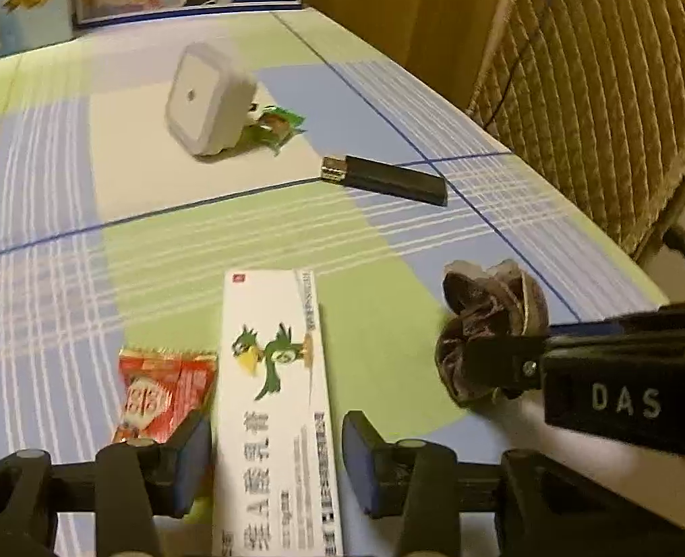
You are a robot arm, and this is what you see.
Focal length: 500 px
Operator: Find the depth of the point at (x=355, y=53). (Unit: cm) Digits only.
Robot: 49.1
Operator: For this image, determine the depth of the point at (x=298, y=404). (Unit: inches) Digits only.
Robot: 6.4
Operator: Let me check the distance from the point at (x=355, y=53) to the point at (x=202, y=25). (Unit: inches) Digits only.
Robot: 7.0
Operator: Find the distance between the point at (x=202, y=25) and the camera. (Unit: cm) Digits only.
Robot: 50.3
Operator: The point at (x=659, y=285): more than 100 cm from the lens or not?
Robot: no
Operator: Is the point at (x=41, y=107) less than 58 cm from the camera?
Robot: yes
